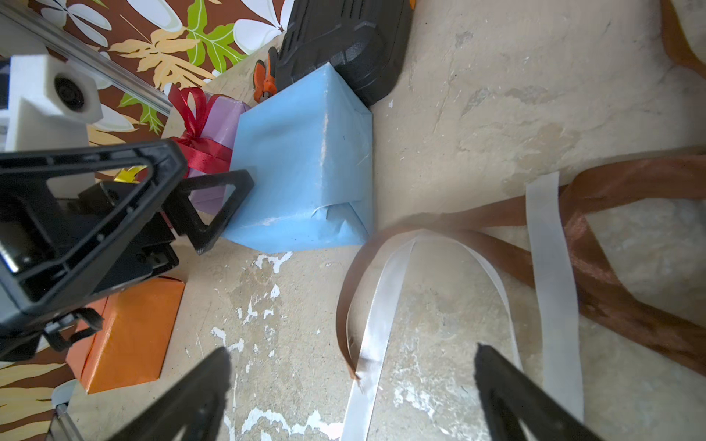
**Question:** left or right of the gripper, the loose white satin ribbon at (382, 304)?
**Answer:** Right

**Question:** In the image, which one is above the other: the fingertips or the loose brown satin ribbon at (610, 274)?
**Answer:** The loose brown satin ribbon at (610, 274)

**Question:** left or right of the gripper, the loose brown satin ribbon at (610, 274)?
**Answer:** Right

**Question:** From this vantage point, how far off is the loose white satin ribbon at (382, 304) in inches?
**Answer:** 8.3 inches

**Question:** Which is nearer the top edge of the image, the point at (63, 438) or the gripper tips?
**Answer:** The gripper tips

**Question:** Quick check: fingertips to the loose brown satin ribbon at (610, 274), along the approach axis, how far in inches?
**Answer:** 1.8 inches

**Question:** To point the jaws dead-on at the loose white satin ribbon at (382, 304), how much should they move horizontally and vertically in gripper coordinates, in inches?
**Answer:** Right by 1.0 inches / down by 2.6 inches

